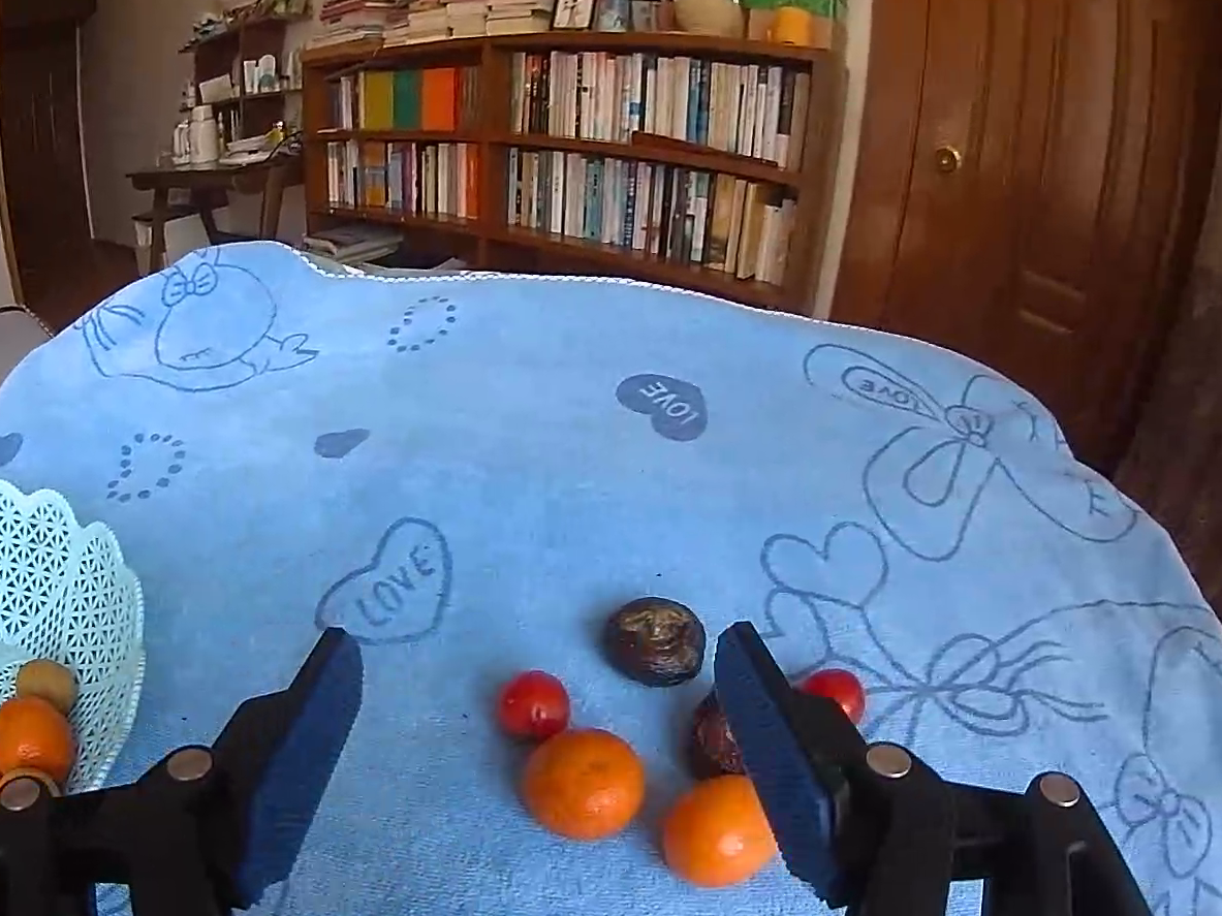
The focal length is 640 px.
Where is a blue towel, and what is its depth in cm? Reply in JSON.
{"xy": [449, 471], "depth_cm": 35.2}
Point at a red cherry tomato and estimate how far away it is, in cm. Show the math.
Position in the image: (535, 703)
Endpoints: (497, 704), (569, 704)
Span in pixels = 569 - 497 = 72 px
Physical span: about 2.6 cm
Depth = focal length * physical span / span in pixels = 640 * 2.6 / 72 = 23.1 cm
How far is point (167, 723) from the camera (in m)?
0.208
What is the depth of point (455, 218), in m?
1.673
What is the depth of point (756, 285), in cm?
126.4
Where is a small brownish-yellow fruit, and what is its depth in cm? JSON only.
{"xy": [48, 681], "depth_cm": 19.1}
